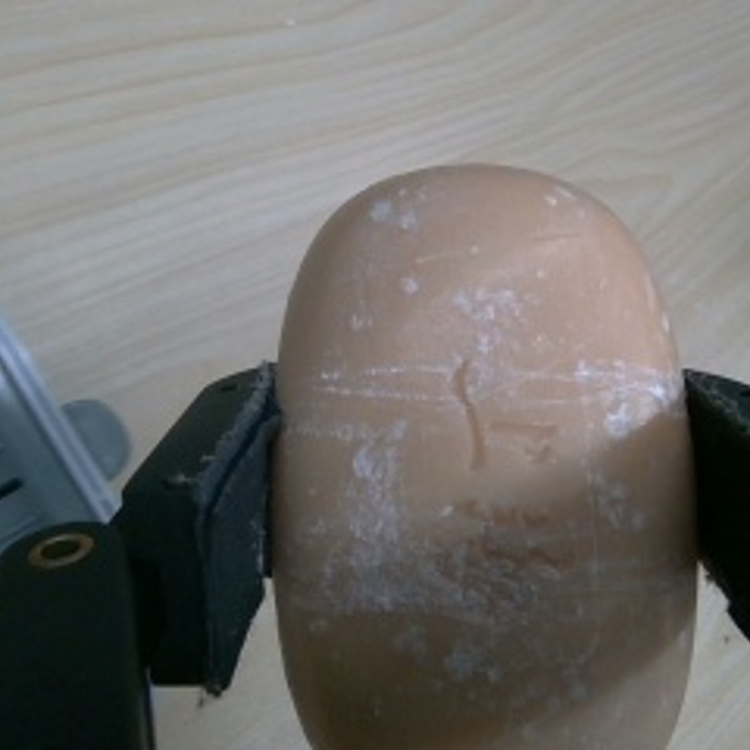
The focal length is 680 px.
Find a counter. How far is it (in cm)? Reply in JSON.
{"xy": [145, 142], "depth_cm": 22.6}
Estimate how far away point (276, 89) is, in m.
0.255
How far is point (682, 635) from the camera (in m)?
0.080
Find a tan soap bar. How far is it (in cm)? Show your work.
Position in the image: (482, 454)
Endpoints: (276, 457), (689, 457)
Size in the image = 689 - 276 = 413 px
Real size ≈ 4.9 cm
Depth = focal length × real size / size in the image = 680 × 4.9 / 413 = 8.1 cm
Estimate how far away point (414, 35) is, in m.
0.296
